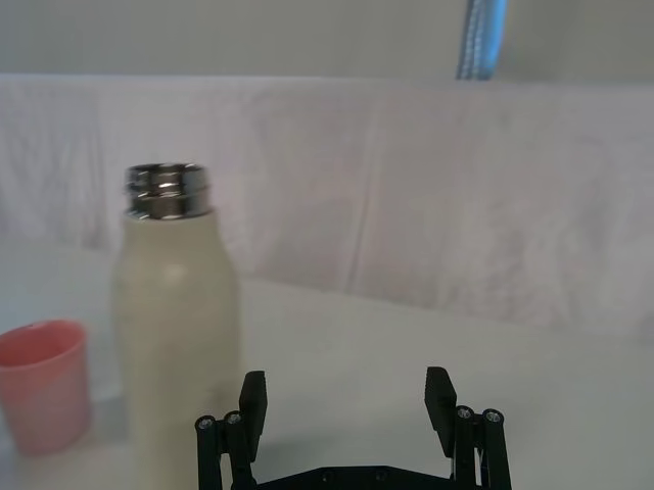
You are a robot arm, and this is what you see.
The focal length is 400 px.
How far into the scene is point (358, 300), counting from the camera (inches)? Maybe 22.9 in.
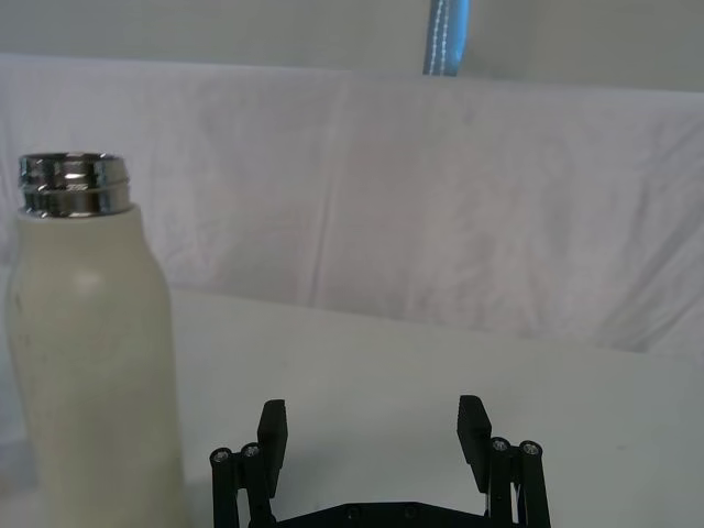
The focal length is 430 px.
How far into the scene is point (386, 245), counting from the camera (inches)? Maybe 23.9 in.
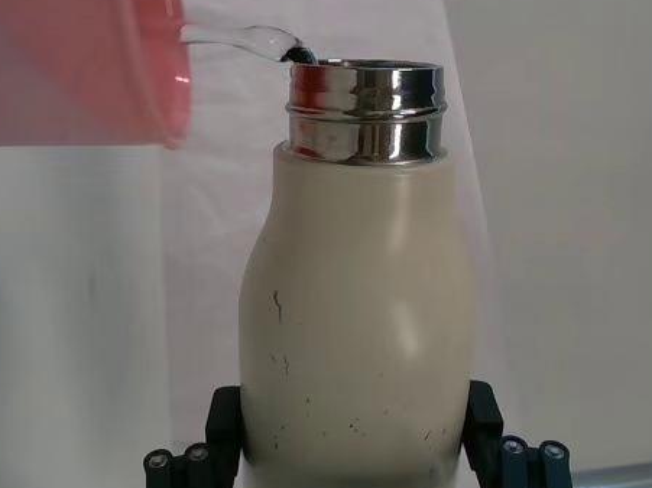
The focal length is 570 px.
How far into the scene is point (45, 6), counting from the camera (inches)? Maybe 4.1 in.
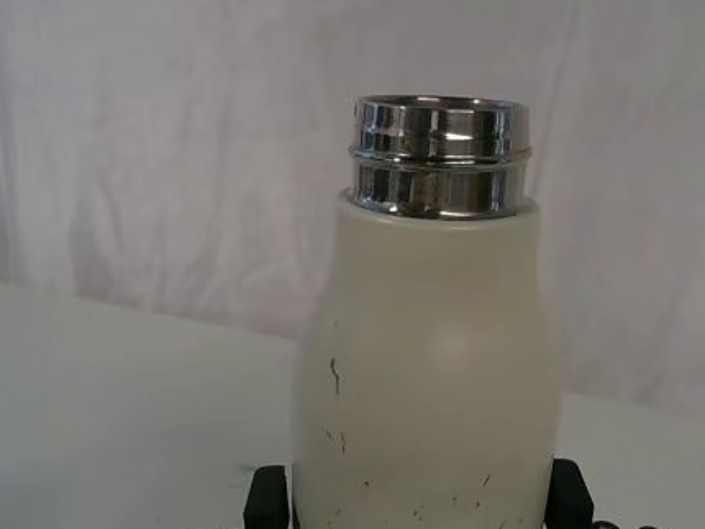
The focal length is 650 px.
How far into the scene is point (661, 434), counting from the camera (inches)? Maybe 16.1 in.
